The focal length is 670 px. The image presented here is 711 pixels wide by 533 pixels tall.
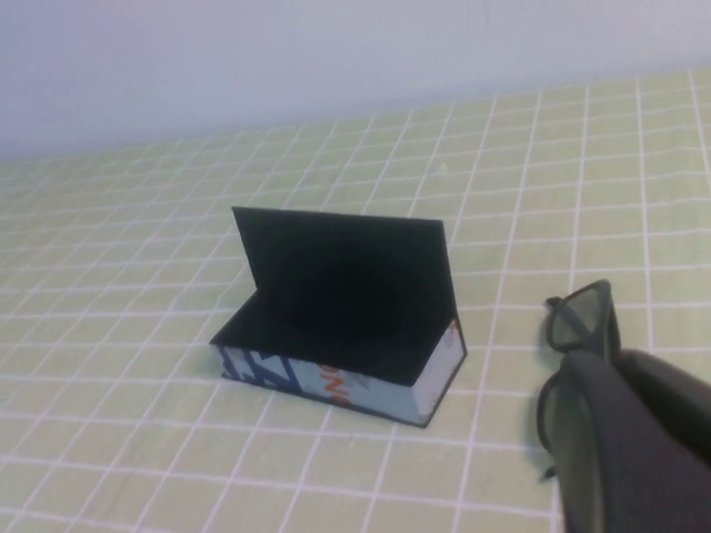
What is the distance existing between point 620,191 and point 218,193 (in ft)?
1.350

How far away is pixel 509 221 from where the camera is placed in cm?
55.6

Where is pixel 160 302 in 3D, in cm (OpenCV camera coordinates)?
(-16.5, 2.5, 59.4)

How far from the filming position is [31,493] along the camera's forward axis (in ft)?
1.479

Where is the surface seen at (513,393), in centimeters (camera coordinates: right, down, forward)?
(10.3, 7.3, 41.2)

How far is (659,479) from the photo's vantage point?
0.247ft

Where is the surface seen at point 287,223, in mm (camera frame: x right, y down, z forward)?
(-40, -34, 447)

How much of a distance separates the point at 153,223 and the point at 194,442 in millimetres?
337

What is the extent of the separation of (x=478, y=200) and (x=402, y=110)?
237 millimetres

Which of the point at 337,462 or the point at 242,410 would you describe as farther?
the point at 242,410

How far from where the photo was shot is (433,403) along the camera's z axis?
41.4cm

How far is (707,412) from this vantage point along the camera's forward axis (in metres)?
0.091

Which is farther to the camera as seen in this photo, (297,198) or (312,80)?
(312,80)

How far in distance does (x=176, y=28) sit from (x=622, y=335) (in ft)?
2.068

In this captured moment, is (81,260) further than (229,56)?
No

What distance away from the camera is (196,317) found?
1.841 ft

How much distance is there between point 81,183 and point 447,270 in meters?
0.617

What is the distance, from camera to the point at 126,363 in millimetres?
535

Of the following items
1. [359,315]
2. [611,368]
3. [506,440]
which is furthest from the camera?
[359,315]

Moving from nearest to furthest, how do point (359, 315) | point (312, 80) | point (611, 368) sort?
1. point (611, 368)
2. point (359, 315)
3. point (312, 80)

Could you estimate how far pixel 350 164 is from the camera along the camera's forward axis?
2.338 feet

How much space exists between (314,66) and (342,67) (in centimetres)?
3.4

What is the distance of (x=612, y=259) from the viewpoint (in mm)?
487
